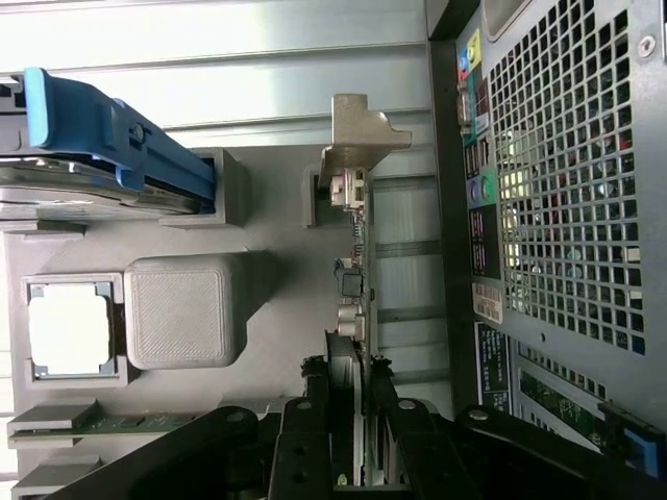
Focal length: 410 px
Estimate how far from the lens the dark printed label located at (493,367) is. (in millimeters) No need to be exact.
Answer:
about 235 mm
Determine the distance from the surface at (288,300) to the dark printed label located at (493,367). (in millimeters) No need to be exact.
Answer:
about 125 mm
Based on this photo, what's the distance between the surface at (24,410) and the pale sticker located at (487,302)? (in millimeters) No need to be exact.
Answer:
about 273 mm
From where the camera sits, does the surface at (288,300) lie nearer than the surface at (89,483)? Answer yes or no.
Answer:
no
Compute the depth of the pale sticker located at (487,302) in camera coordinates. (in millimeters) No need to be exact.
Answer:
about 216 mm
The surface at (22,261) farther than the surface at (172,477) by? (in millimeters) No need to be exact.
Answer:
about 158 mm
